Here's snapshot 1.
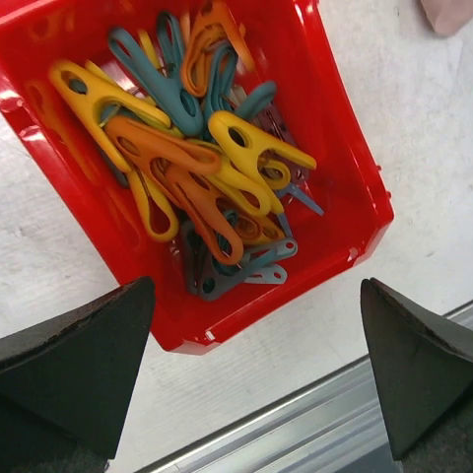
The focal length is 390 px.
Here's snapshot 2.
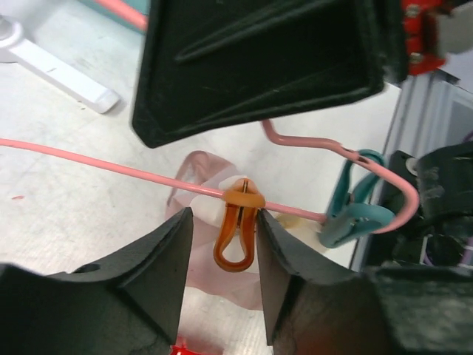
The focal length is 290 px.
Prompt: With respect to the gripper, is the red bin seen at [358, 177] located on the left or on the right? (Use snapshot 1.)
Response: right

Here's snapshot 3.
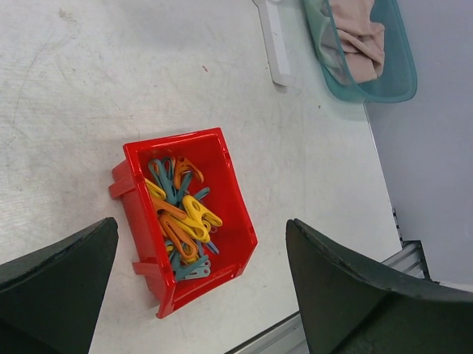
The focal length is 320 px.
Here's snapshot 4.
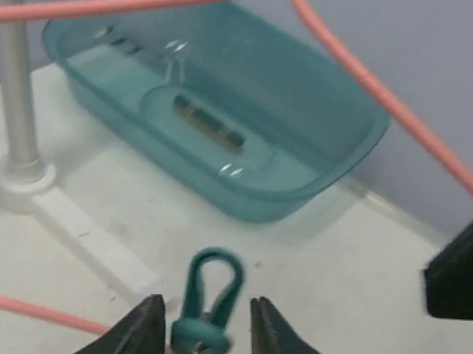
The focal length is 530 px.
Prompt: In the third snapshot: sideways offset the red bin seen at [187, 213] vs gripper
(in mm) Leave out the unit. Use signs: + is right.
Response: -27

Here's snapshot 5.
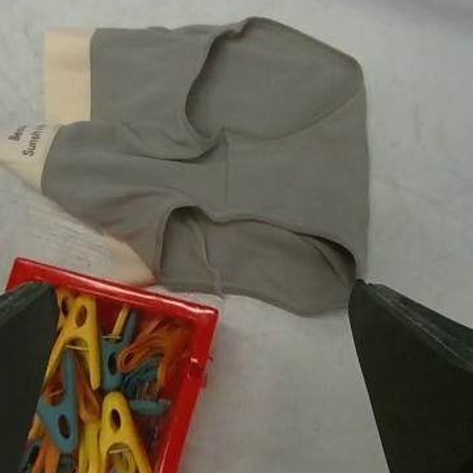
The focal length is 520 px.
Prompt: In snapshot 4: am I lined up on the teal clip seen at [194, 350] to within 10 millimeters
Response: No

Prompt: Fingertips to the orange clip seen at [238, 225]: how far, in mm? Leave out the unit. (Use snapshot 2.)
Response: 11

